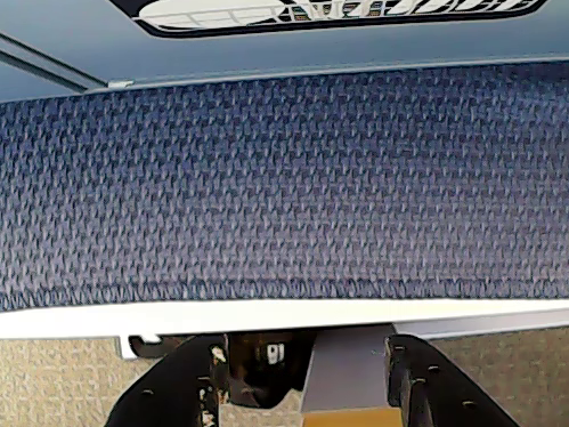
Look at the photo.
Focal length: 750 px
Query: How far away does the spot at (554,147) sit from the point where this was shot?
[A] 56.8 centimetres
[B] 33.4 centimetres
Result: [B] 33.4 centimetres
